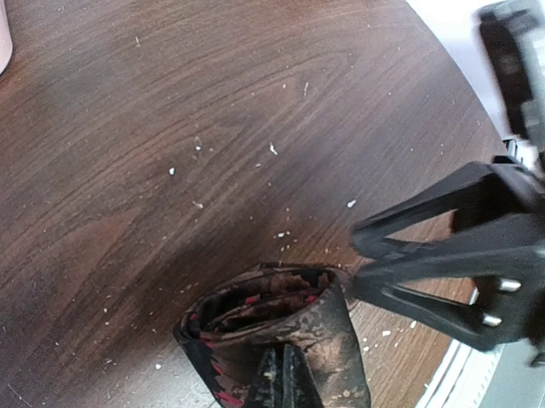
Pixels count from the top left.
(1) point (174, 318) or point (217, 55) nearer to camera
Answer in a sentence.
Solution: Of point (174, 318) and point (217, 55), the camera is closer to point (174, 318).
(2) Is point (47, 241) farther from the camera than point (306, 233)?
Solution: nope
(3) Give me the depth of point (42, 236). Use mm. No need to be exact. Answer in a sentence.
Solution: Relative to the camera, point (42, 236) sits at a depth of 116 mm.
(4) Judging from the image, how far is point (185, 176) from point (47, 241)? Use mm. No need to be exact. Answer in a sentence.
Solution: A string stretched from point (185, 176) to point (47, 241) would measure 88 mm.
(5) Estimate depth: point (282, 71). Use mm. No need to be exact. Answer in a sentence.
Solution: The estimated depth of point (282, 71) from the camera is 201 mm.
(6) Could you work out the distance between point (282, 71) and point (217, 55)? Use mm. No need to be exact. Answer in a sentence.
Solution: As the crow flies, point (282, 71) to point (217, 55) is 51 mm.
